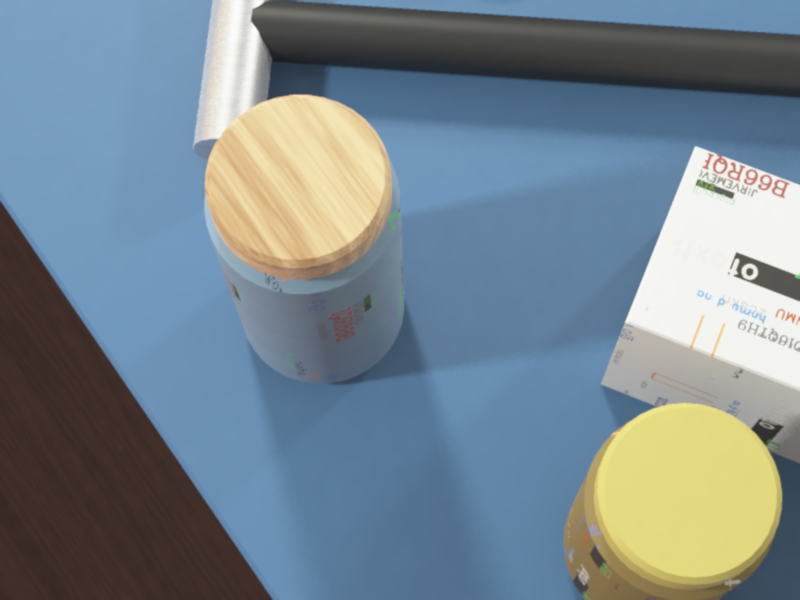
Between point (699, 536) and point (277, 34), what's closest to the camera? point (699, 536)
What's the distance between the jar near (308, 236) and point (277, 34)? 0.171 m
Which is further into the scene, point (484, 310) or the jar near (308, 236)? point (484, 310)
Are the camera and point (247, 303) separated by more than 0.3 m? yes
